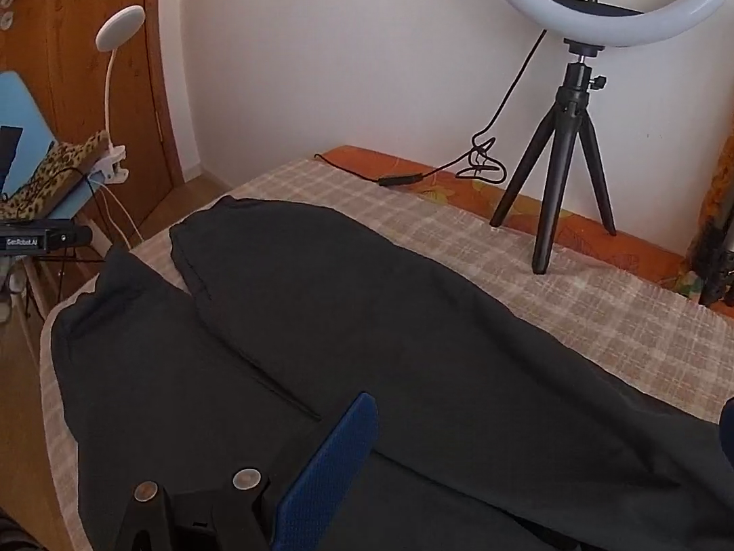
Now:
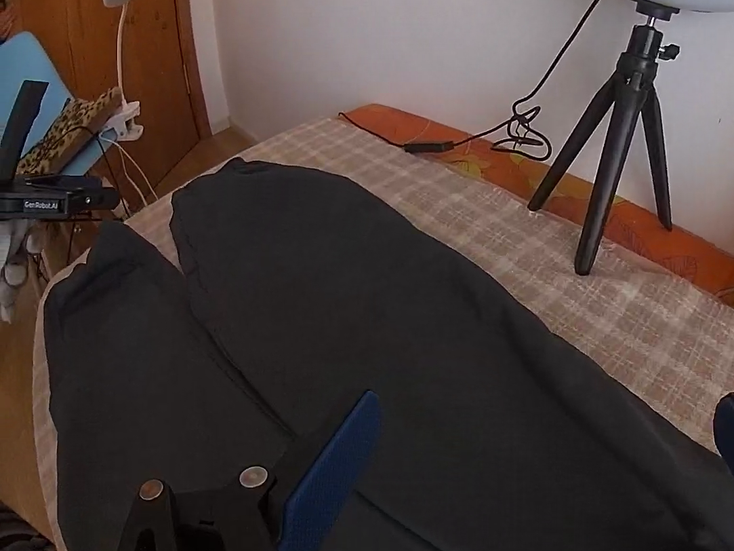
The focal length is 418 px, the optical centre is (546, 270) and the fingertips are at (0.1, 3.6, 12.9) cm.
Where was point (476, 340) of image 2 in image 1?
[456, 327]
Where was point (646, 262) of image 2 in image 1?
[593, 261]
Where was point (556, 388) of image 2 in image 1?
[526, 361]
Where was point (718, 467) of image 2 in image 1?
[665, 410]
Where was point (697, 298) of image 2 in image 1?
[638, 285]
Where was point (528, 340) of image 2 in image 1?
[498, 322]
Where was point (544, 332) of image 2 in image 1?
[513, 319]
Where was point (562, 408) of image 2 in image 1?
[530, 372]
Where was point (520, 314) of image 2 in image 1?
[493, 307]
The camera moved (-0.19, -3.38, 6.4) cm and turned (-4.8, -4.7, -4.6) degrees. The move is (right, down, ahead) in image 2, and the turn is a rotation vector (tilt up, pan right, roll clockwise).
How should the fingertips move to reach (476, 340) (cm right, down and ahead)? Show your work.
In image 1: (456, 327)
Lens distortion: small
Without the rotation = (456, 327) rotated by (4.8, 4.7, 4.6) degrees = (489, 285)
Disparity in y = 285 - 340 = -55 px
Pixels from centre = 285 - 270 = 15 px
Depth = (focal length * move down - pixels from centre * move ahead) / disparity = (418 * (-3.38) - 15 * 6.4) / (-55) = (-1412.84 - 96) / (-55) = -1508.84 / (-55) = 27.4 cm
Right of the camera = (x - centre x) * depth / focal length = (476 - 546) * 27.4 / 418 = -4.6 cm
Down from the camera = (y - centre y) * depth / focal length = (340 - 270) * 27.4 / 418 = 4.6 cm
Offset = (right, down, depth) - fingertips = (-4.6, 4.6, 27.4) - (0.1, 3.6, 12.9) = (-4.7, 1.0, 14.5) cm
Between the fingers? no
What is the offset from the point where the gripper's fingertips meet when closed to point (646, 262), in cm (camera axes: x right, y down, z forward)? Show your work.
In image 1: (593, 261)
Lens distortion: small
Without the rotation = (593, 261) rotated by (4.8, 4.7, 4.6) degrees = (630, 231)
Disparity in y = 231 - 262 = -31 px
Pixels from centre = 231 - 270 = -39 px
Depth = (focal length * move down - pixels from centre * move ahead) / disparity = (418 * (-3.38) - (-39) * 6.4) / (-31) = (-1412.84 - (-249.6)) / (-31) = -1163.24 / (-31) = 37.5 cm
Right of the camera: about 9.1 cm
Down from the camera: about -0.7 cm
Offset = (right, down, depth) - fingertips = (9.1, -0.7, 37.5) - (0.1, 3.6, 12.9) = (9.0, -4.3, 24.6) cm
Between the fingers? no
